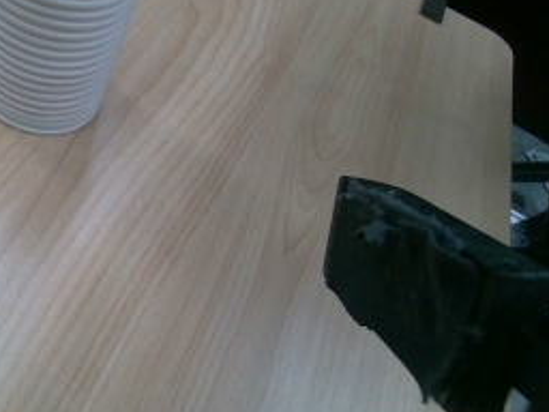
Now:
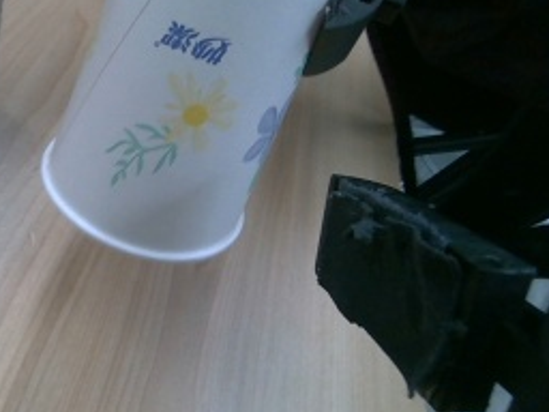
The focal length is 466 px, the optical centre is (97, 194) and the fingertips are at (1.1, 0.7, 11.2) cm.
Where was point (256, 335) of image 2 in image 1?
[338, 319]
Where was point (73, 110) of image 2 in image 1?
[181, 94]
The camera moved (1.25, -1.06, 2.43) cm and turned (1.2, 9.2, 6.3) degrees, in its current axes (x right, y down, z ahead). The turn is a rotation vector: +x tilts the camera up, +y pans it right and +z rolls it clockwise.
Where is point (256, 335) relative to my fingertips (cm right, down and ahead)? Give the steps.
In image 1: (338, 319)
Lens distortion: small
With the camera's turn undone = (338, 319) rotated by (-1.2, -9.2, -6.3) degrees = (262, 299)
Shift in y = 299 - 335 = -36 px
Pixels from centre = 299 - 194 = 105 px
Depth = (focal length · move down - pixels from centre · move ahead) / shift = (466 · (-1.06) - 105 · 2.43) / (-36) = (-493.96 - 255.15) / (-36) = -749.11 / (-36) = 20.8 cm
Right of the camera = (x - centre x) · depth / focal length = (256 - 97) · 20.8 / 466 = 7.1 cm
Down from the camera = (y - centre y) · depth / focal length = (335 - 194) · 20.8 / 466 = 6.3 cm
From the fingertips = (right, down, depth) - fingertips = (7.1, 6.3, 20.8) - (1.1, 0.7, 11.2) = (6.0, 5.6, 9.6) cm
Between the fingers? no
